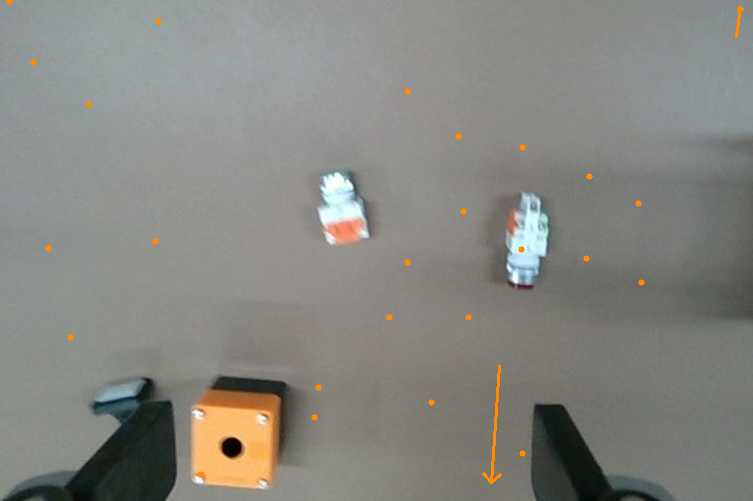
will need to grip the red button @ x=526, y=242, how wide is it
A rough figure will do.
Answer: 4 cm.
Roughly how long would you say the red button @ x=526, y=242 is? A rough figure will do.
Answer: 8 cm.
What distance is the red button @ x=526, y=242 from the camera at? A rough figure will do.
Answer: 54 cm.
